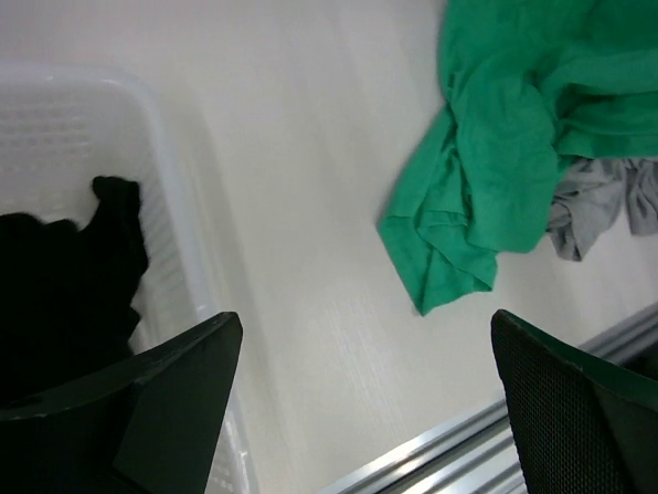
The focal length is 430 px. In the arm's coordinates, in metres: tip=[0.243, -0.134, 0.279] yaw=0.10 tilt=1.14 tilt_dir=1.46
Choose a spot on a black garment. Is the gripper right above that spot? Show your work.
Black garment: at (70, 279)
Spot straight below the gripper: (247, 347)
Offset right in the image ≈ -0.124 m
Offset up in the image ≈ 0.036 m
Image right, in the arm's axes = (cos(yaw), sin(yaw)) = (cos(0.10), sin(0.10)) = (0.995, 0.100)
Image up, in the arm's axes = (-sin(yaw), cos(yaw)) = (-0.100, 0.995)
Move = offset right × image right + offset up × image up = -0.124 × (0.995, 0.100) + 0.036 × (-0.100, 0.995) = (-0.127, 0.023) m
Target = tip + move = (0.243, -0.134) + (-0.127, 0.023) = (0.116, -0.111) m
Distance to move = √((-0.127)² + 0.023²) = 0.129 m
Lined up (within 0.02 m)? 0.129 ≥ 0.02, so no
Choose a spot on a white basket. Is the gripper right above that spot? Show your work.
White basket: at (74, 124)
Spot straight below the gripper: (247, 347)
Offset right in the image ≈ -0.141 m
Offset up in the image ≈ 0.151 m
Image right, in the arm's axes = (cos(yaw), sin(yaw)) = (cos(0.10), sin(0.10)) = (0.995, 0.100)
Image up, in the arm's axes = (-sin(yaw), cos(yaw)) = (-0.100, 0.995)
Move = offset right × image right + offset up × image up = -0.141 × (0.995, 0.100) + 0.151 × (-0.100, 0.995) = (-0.155, 0.136) m
Target = tip + move = (0.243, -0.134) + (-0.155, 0.136) = (0.088, 0.002) m
Distance to move = √((-0.155)² + 0.136²) = 0.206 m
Lined up (within 0.02 m)? 0.206 ≥ 0.02, so no
